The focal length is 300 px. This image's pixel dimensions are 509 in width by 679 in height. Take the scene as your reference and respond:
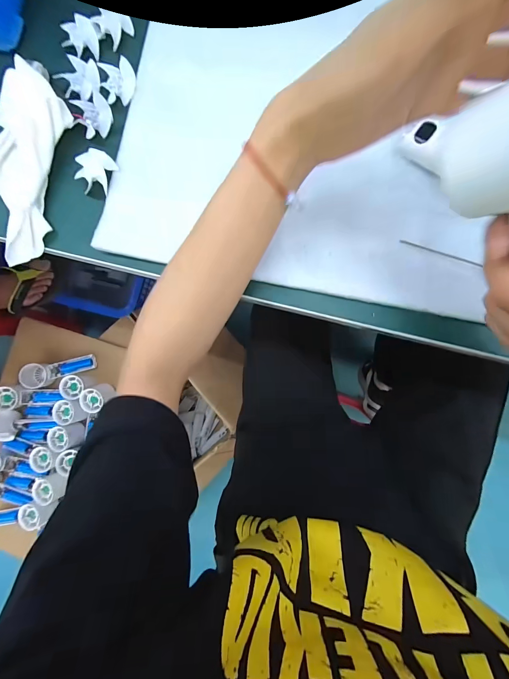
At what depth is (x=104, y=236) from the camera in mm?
283

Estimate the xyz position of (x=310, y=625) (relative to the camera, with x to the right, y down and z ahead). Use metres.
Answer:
(0.036, 0.187, 0.193)

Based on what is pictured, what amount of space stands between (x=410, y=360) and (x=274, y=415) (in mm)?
220

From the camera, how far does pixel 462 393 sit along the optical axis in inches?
15.68

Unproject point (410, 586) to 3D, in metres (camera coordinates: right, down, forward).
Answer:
(0.119, 0.188, 0.225)

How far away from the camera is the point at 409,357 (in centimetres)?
42.7

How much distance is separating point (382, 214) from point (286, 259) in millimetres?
89

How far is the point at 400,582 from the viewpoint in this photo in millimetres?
230

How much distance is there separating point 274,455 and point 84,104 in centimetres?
48.8

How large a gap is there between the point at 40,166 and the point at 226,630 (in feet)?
1.263

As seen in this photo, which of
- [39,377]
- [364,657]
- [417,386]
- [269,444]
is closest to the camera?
[364,657]

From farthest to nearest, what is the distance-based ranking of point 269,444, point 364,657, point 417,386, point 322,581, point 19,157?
1. point 269,444
2. point 417,386
3. point 19,157
4. point 322,581
5. point 364,657

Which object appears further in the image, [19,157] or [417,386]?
[417,386]

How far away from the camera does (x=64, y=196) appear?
29.6 centimetres

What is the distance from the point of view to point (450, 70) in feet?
0.536

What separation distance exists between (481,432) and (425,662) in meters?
0.299

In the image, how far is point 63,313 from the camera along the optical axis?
0.956 m

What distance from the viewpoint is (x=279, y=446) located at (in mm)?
470

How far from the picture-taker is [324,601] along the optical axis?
21.8 cm

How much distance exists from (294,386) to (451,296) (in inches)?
11.12

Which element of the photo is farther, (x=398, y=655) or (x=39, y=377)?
(x=39, y=377)

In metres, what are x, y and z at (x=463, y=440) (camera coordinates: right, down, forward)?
(0.277, 0.133, 0.393)

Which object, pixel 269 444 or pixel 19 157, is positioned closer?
pixel 19 157
